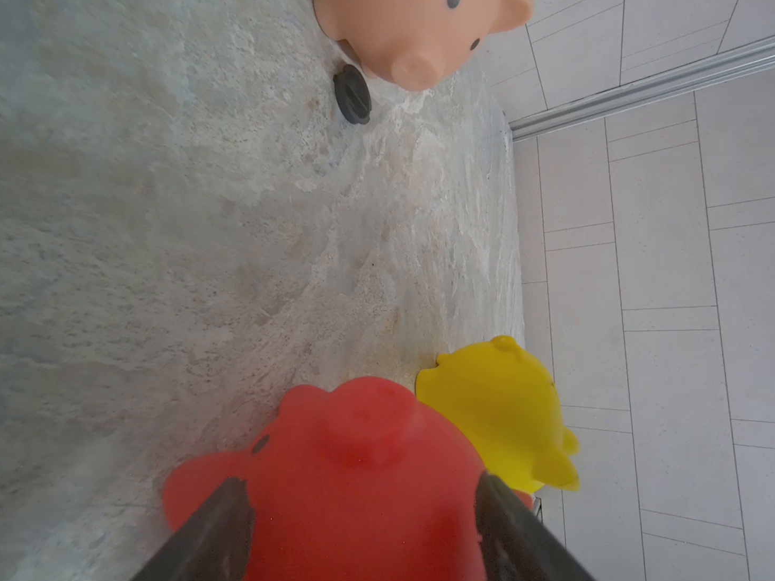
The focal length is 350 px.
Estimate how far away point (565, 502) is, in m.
0.692
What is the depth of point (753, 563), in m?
0.546
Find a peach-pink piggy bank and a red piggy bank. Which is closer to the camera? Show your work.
Peach-pink piggy bank: at (413, 8), depth ≈ 18.4 cm
Red piggy bank: at (360, 472), depth ≈ 10.2 cm
Depths: 10.2 < 18.4
Closer to the camera: red piggy bank
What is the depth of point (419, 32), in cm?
19.2
